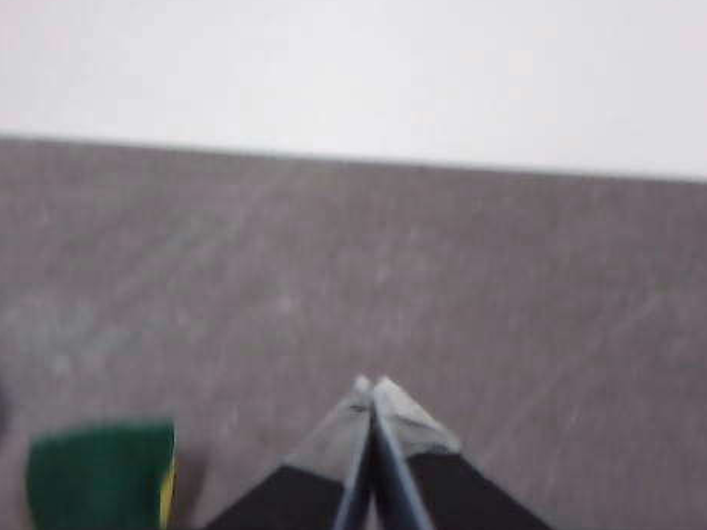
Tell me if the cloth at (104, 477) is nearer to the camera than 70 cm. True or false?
True.

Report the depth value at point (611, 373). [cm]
44.6 cm.

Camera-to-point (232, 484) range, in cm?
36.4 cm.

